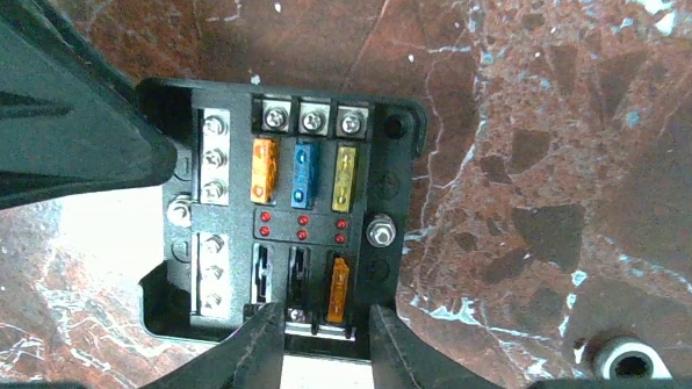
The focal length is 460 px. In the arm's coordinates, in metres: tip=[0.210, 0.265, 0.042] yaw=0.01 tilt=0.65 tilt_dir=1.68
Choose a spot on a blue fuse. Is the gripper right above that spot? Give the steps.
Blue fuse: at (307, 150)
Going straight down, the gripper lands at: (314, 306)
Error right in the picture: about -0.001 m
Error up in the picture: about 0.051 m
Picture right, in the arm's axes = (cos(yaw), sin(yaw)) = (cos(0.01), sin(0.01)) = (1.000, 0.010)
Picture up, in the arm's axes = (-sin(yaw), cos(yaw)) = (-0.010, 1.000)
Move = error right * picture right + error up * picture up = -0.001 * (1.000, 0.010) + 0.051 * (-0.010, 1.000) = (-0.002, 0.051) m
New position = tip + move = (0.210, 0.265) + (-0.002, 0.051) = (0.208, 0.316) m
Length of the move = sqrt((-0.002)^2 + 0.051^2) = 0.051 m
Lined up (within 0.02 m)? 0.051 >= 0.02, so no
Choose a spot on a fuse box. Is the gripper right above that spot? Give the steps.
Fuse box: at (286, 196)
Going straight down, the gripper lands at: (314, 306)
Error right in the picture: about -0.009 m
Error up in the picture: about 0.037 m
Picture right, in the arm's axes = (cos(yaw), sin(yaw)) = (cos(0.01), sin(0.01)) = (1.000, 0.010)
Picture up, in the arm's axes = (-sin(yaw), cos(yaw)) = (-0.010, 1.000)
Move = error right * picture right + error up * picture up = -0.009 * (1.000, 0.010) + 0.037 * (-0.010, 1.000) = (-0.009, 0.037) m
New position = tip + move = (0.210, 0.265) + (-0.009, 0.037) = (0.201, 0.302) m
Length of the move = sqrt((-0.009)^2 + 0.037^2) = 0.038 m
Lined up (within 0.02 m)? 0.038 >= 0.02, so no
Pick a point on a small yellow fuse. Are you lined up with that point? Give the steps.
Small yellow fuse: at (265, 149)
Going straight down, the gripper lands at: (314, 306)
Error right in the picture: about -0.013 m
Error up in the picture: about 0.052 m
Picture right, in the arm's axes = (cos(yaw), sin(yaw)) = (cos(0.01), sin(0.01)) = (1.000, 0.010)
Picture up, in the arm's axes = (-sin(yaw), cos(yaw)) = (-0.010, 1.000)
Move = error right * picture right + error up * picture up = -0.013 * (1.000, 0.010) + 0.052 * (-0.010, 1.000) = (-0.014, 0.052) m
New position = tip + move = (0.210, 0.265) + (-0.014, 0.052) = (0.196, 0.317) m
Length of the move = sqrt((-0.014)^2 + 0.052^2) = 0.054 m
Lined up (within 0.02 m)? 0.054 >= 0.02, so no
